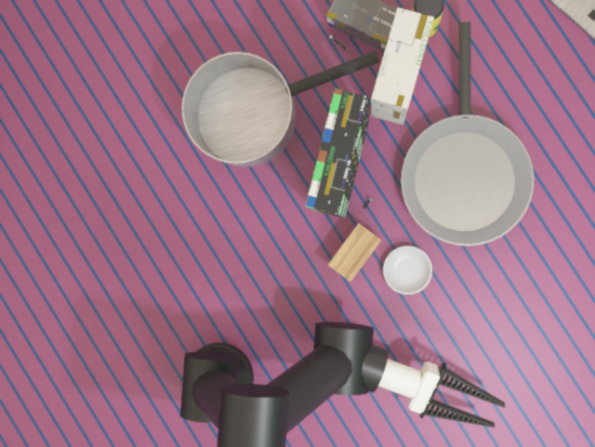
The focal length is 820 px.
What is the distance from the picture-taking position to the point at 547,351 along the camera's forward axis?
1521mm

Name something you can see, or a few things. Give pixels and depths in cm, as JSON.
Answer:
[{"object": "block", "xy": [354, 252], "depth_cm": 149.2}, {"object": "box", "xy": [339, 154], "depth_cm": 127.2}, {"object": "bowl", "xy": [407, 270], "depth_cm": 154.2}, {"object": "pan", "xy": [467, 171], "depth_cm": 153.5}]

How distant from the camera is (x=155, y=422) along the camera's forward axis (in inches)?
62.46

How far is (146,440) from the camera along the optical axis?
1.588 m

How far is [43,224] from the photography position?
1.613 m

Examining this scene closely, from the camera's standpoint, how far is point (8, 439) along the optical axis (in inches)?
63.50

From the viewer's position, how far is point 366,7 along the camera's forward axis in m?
1.481

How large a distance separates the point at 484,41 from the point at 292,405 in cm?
78.3

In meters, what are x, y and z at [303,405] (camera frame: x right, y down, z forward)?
(0.009, 0.276, 1.236)

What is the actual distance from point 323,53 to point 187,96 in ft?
0.916

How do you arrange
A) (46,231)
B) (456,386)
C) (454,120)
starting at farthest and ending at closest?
(46,231) → (454,120) → (456,386)

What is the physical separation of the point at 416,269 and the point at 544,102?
0.392 meters

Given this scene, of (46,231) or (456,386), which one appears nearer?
(456,386)

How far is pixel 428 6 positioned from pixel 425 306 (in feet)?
1.798

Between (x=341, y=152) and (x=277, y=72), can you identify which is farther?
(x=277, y=72)

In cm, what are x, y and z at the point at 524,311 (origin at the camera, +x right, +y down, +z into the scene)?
(42.5, 16.4, 152.6)

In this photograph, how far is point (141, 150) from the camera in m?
1.597

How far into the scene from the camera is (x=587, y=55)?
152.2 centimetres
